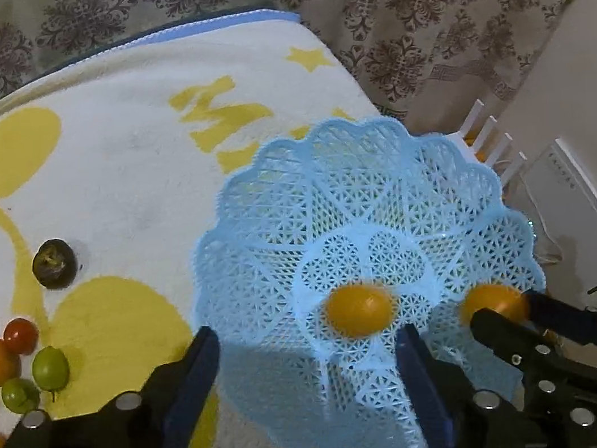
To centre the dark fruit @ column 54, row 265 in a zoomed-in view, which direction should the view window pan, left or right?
left
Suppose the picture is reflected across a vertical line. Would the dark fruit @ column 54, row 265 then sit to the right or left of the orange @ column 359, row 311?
right
